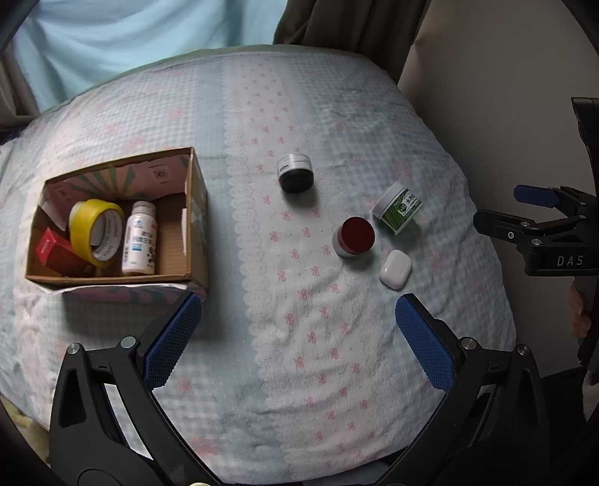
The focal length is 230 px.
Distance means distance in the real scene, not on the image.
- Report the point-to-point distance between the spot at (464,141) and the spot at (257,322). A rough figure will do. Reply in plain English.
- Looks like 74 cm.
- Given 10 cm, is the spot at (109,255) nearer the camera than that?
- no
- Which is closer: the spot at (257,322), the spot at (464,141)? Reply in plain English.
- The spot at (257,322), it seems.
